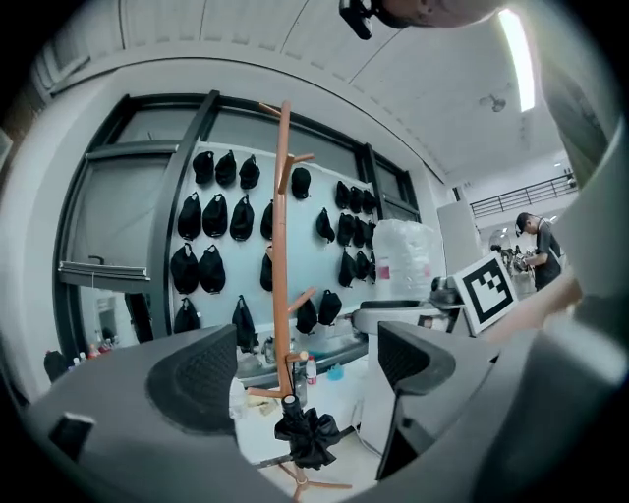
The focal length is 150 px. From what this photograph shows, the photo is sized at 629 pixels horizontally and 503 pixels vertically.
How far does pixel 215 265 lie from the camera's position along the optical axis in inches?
26.41

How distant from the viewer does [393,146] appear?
148.6cm

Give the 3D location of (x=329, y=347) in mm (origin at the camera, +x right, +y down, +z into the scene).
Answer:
(134, 739, 1031)

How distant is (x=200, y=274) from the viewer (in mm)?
651

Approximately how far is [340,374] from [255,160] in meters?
1.518

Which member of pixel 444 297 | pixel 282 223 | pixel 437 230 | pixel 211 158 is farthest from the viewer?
pixel 437 230

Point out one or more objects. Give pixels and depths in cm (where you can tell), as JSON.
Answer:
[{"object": "rack", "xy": [281, 246], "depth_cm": 33.4}, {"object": "umbrella", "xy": [307, 436]}]

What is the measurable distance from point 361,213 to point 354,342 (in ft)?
3.812

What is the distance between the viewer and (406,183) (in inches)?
75.36

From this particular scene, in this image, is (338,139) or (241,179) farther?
(338,139)

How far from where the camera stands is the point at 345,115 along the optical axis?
1.125 m

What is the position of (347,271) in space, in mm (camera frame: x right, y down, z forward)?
(256, 143, 1062)

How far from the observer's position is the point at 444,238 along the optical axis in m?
1.496

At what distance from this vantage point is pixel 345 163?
57.10 inches

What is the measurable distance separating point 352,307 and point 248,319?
78.5cm

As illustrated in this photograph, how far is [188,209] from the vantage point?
2.053 ft

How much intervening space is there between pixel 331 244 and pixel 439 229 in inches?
62.12

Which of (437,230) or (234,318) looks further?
(437,230)
